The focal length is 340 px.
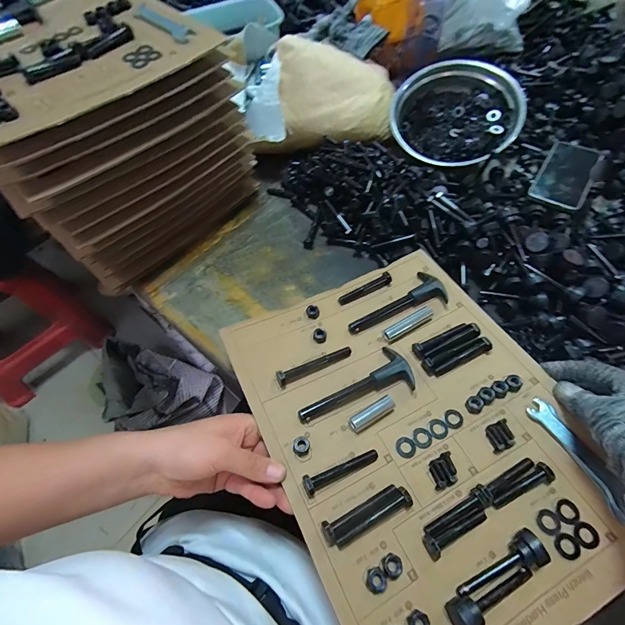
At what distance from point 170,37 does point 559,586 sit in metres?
0.688

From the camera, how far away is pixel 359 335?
1.362 ft

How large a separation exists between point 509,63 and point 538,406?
782 millimetres

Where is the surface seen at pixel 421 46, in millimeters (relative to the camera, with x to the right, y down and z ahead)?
(221, -542, 694)

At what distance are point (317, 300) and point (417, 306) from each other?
126 millimetres

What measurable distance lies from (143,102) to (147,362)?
0.833m

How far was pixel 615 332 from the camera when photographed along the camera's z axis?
0.426m

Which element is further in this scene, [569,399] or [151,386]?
[151,386]

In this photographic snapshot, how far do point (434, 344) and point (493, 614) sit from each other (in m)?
0.238

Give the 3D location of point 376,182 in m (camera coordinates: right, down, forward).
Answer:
(0.105, -0.212, 0.557)

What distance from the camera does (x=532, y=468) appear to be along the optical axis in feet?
1.042

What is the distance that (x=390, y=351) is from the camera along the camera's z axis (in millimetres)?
393

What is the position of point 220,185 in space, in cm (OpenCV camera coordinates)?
(-14.6, -20.2, 54.1)

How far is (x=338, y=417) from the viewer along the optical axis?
1.168ft

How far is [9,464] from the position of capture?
0.299 meters

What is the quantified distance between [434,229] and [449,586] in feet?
1.398

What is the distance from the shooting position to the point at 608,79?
2.148 ft

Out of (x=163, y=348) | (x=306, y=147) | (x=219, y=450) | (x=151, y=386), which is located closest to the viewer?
(x=219, y=450)

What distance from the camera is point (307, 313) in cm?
42.7

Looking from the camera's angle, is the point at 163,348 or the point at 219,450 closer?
the point at 219,450

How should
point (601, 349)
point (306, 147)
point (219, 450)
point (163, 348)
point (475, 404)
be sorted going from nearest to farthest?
point (219, 450)
point (475, 404)
point (601, 349)
point (306, 147)
point (163, 348)

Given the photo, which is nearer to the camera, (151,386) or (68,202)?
(68,202)

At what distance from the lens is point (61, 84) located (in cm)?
37.5
